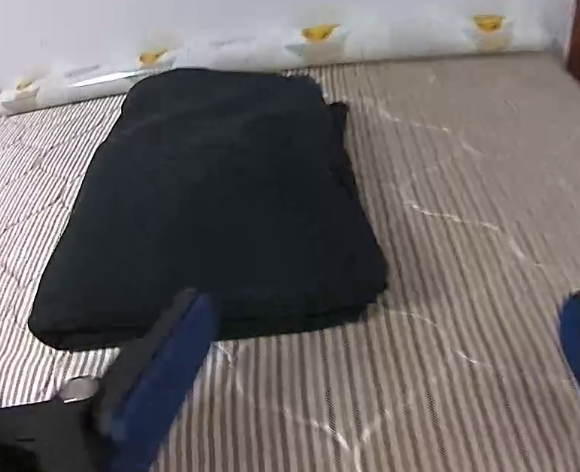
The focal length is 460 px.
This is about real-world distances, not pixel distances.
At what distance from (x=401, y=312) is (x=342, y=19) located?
46.0cm

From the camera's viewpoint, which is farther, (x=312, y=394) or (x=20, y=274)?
(x=20, y=274)

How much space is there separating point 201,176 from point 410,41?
38.9 centimetres

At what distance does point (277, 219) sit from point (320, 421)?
140mm

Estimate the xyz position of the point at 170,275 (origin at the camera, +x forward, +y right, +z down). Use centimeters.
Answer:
(31.7, -8.3, 2.9)

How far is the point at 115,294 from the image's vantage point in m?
0.32

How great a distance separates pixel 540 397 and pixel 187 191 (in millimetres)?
294

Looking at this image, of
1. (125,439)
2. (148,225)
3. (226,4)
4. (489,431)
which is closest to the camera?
(125,439)

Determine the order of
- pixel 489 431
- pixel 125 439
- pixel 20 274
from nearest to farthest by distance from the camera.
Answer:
pixel 125 439, pixel 489 431, pixel 20 274

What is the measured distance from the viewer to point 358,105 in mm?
531

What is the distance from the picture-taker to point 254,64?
61.3cm

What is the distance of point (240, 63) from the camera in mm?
613

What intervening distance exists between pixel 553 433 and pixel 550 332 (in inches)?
3.12

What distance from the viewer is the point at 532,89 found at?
515mm

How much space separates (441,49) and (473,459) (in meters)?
0.53

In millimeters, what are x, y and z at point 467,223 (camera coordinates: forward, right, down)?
(378, 150, -9)

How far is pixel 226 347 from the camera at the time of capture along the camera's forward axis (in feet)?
1.09

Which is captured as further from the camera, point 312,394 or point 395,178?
point 395,178

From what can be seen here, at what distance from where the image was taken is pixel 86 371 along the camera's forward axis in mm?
332

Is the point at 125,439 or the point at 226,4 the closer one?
the point at 125,439

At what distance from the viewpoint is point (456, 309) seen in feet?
1.06

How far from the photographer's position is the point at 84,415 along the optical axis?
79 millimetres

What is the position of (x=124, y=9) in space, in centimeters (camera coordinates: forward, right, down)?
(60.0, -25.9, -31.6)
